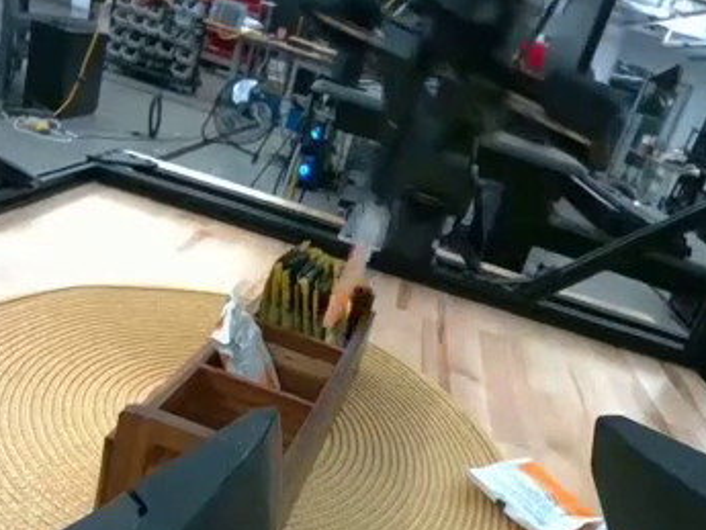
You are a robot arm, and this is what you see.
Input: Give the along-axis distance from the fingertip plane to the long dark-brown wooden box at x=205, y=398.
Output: About 22.6 centimetres.
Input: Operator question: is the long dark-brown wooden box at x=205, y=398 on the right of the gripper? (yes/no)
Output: No.
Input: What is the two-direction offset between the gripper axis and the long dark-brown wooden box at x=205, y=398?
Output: Left 10.8 centimetres, down 10.3 centimetres.
